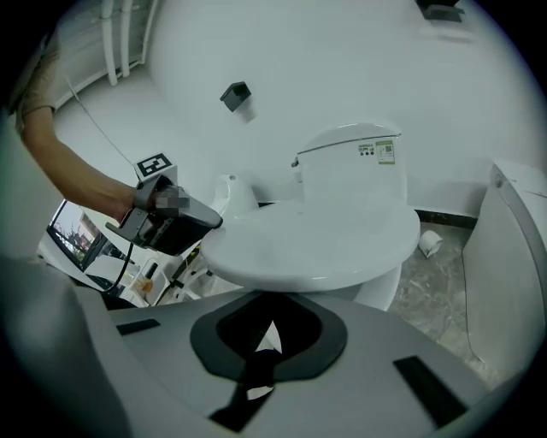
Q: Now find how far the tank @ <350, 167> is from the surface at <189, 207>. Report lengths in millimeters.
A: About 463 millimeters, straight-line.
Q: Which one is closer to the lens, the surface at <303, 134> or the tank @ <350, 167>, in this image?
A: I'd say the tank @ <350, 167>.
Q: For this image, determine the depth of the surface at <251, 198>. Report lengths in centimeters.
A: Around 111.3 centimeters.
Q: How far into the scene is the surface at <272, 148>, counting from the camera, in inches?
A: Its depth is about 34.2 inches.
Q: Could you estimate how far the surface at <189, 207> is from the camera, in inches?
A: Depth: 6.7 inches.
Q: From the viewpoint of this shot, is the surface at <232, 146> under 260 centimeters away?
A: yes
